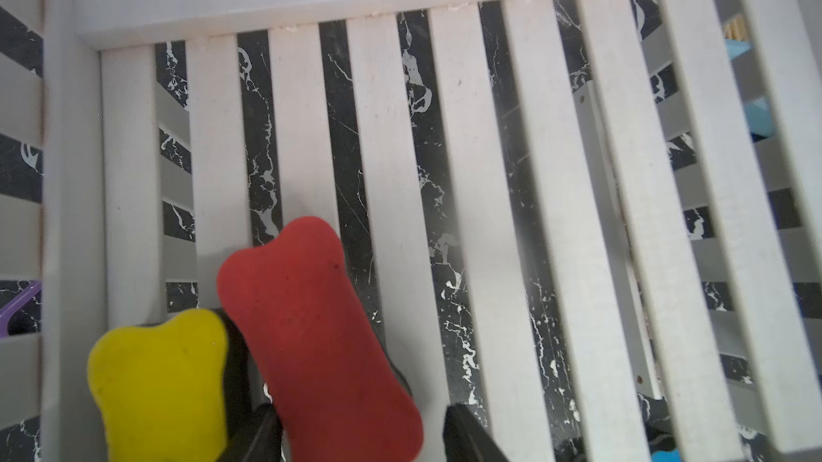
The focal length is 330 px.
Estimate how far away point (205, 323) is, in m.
0.092
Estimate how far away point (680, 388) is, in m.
0.106
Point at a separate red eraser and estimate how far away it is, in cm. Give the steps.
Position in the image: (348, 412)
Edge pixels: (267, 384), (374, 335)
Apparent size = sqrt((374 - 267)^2 + (384 - 335)^2) = 118 px
True size: about 3.2 cm
Depth = focal length * true size / apparent size = 330 * 3.2 / 118 = 8.9 cm
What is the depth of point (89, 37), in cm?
11.3
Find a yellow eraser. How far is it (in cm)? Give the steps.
Position in the image: (155, 368)
Edge pixels: (105, 434), (224, 411)
Apparent size = sqrt((224 - 105)^2 + (434 - 411)^2) = 121 px
True size: about 3.1 cm
Depth = focal length * true size / apparent size = 330 * 3.1 / 121 = 8.5 cm
